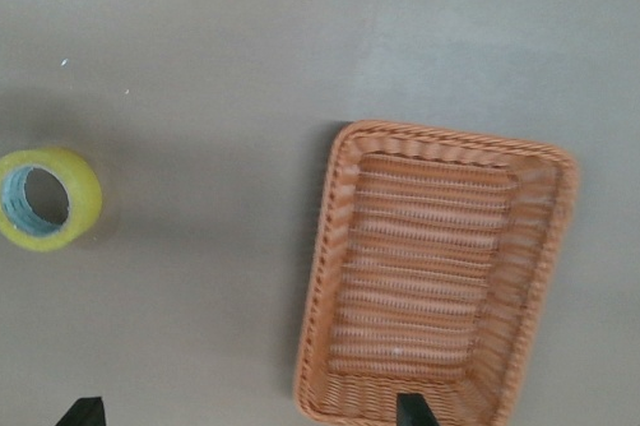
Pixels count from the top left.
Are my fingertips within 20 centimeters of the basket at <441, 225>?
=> No.
